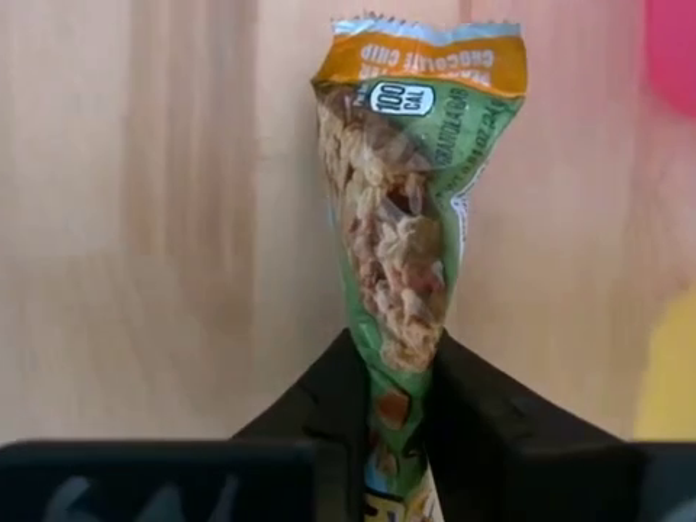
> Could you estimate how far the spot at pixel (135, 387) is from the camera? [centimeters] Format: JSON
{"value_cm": 9.9}
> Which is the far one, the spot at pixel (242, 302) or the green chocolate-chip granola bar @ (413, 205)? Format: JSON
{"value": "spot at pixel (242, 302)"}
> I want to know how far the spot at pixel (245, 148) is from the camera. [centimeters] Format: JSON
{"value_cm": 9.7}
